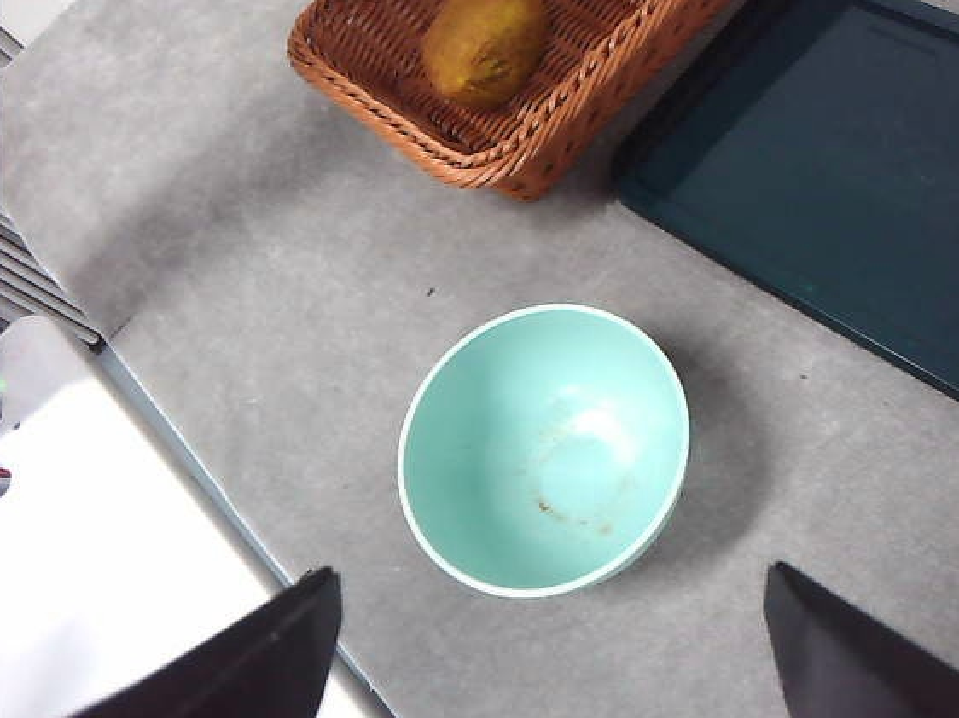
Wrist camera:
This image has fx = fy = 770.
How far off is the bowl @ [545, 442] from whoever took this picture?
Answer:
Estimated at 14.0 inches.
